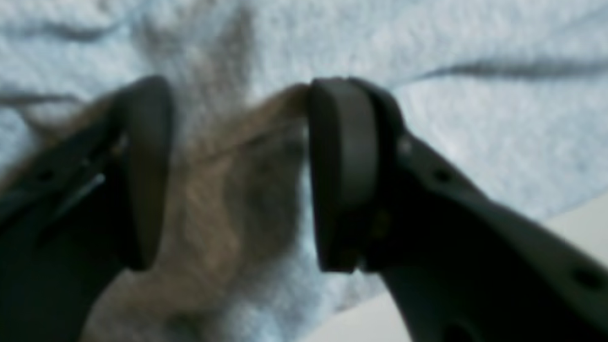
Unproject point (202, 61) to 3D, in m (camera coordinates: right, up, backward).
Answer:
(-0.023, 0.025, -0.102)

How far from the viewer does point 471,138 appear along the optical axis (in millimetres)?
125

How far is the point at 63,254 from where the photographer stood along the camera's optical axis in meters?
0.076

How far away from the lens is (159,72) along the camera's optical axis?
10.1 centimetres

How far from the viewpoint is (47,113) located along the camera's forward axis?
0.094 meters

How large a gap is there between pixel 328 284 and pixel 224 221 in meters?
0.033

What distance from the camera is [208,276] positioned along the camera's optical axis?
0.113 metres

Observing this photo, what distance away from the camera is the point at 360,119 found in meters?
0.085

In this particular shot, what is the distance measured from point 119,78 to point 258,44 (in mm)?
32

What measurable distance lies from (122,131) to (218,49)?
0.101 feet

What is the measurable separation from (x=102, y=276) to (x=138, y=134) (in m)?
0.030

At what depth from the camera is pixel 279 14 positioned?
0.103 metres

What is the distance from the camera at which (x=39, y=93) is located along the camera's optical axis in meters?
0.090

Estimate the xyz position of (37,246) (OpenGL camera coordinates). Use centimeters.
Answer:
(-4.2, -1.2, -6.9)

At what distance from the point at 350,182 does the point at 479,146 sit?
0.057m

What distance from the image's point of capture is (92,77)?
9.6cm

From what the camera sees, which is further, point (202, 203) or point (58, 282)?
point (202, 203)

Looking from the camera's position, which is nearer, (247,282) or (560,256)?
(560,256)

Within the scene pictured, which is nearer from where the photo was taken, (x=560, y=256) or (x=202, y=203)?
(x=560, y=256)

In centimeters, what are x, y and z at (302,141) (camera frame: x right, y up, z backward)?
(-0.1, 0.7, -11.0)
